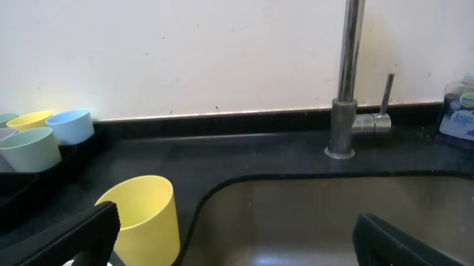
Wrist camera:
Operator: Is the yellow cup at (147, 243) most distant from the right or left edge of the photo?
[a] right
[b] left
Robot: a
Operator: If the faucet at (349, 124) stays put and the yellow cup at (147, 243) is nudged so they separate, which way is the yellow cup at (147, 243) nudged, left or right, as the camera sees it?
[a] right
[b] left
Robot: b
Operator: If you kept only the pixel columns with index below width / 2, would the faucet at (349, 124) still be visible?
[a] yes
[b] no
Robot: b
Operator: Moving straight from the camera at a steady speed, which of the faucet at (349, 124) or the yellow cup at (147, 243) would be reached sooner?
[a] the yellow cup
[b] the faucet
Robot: a
